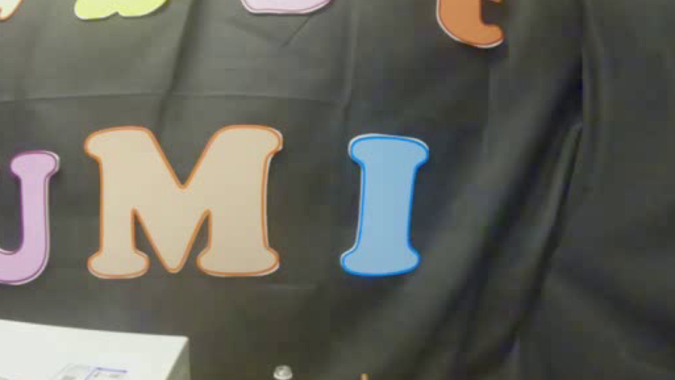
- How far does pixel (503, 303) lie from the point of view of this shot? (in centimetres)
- 84 centimetres
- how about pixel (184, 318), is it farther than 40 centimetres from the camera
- yes
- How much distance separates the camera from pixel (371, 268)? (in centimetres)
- 79 centimetres
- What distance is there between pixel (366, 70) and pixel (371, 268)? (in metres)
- 0.45 metres
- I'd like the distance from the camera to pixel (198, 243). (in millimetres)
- 739 millimetres
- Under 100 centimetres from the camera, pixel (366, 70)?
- yes
